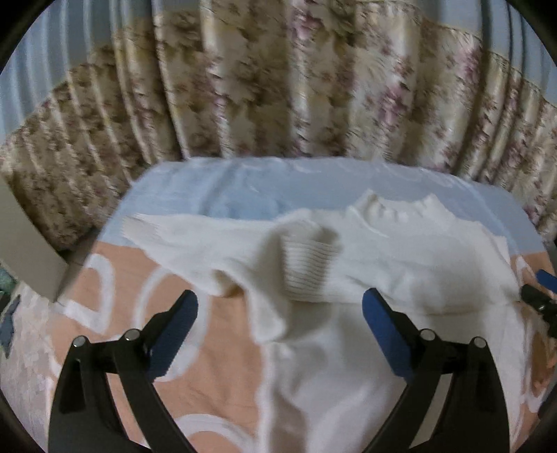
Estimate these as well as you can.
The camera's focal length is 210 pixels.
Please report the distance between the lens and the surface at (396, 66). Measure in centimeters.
~32.4 centimeters
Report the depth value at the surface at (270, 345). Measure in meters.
~0.182 meters
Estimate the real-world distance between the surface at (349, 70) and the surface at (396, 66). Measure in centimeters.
~15.6 centimeters
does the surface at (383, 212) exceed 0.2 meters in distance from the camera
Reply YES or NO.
YES
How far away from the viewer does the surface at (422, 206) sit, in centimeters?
~29.8 centimeters
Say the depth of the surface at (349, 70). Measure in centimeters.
~44.7 centimeters
